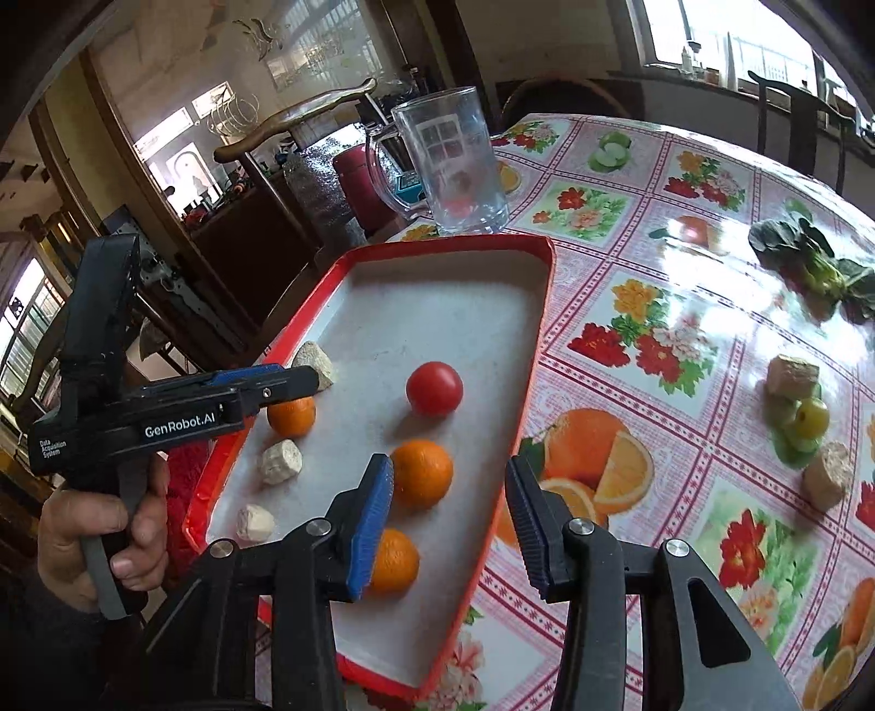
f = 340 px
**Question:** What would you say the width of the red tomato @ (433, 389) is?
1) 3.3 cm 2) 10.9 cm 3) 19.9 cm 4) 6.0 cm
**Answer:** 1

